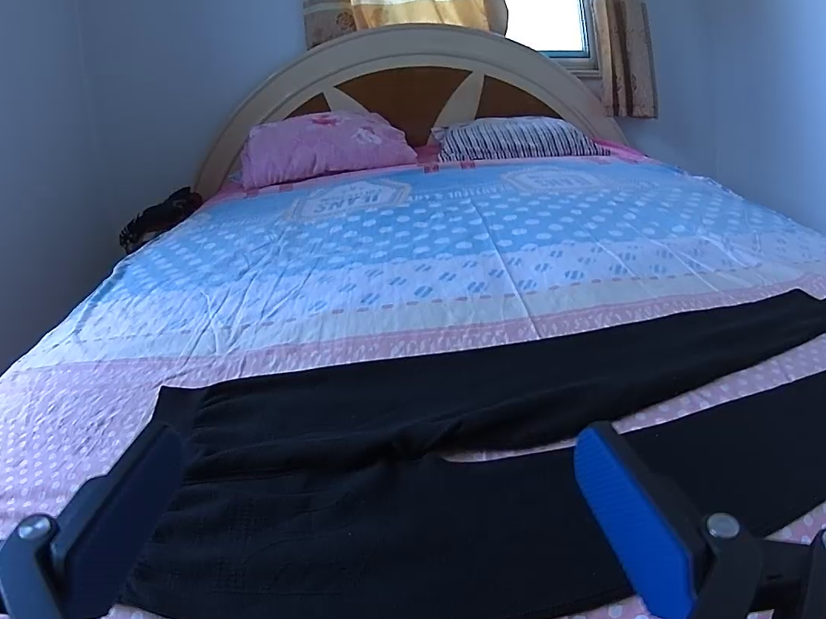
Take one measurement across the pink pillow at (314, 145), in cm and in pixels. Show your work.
Physical size ≈ 54.8 cm
Edges: (241, 157), (402, 132)
Apparent size = √((402 - 241)² + (157 - 132)²) = 163 px
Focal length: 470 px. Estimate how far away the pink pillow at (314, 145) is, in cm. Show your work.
Distance = focal length × physical size / apparent size = 470 × 54.8 / 163 = 158.0 cm
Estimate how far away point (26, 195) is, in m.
1.333
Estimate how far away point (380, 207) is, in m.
1.061
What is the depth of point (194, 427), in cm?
41.4
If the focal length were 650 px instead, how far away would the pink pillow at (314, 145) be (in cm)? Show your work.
Distance = focal length × physical size / apparent size = 650 × 54.8 / 163 = 218.5 cm
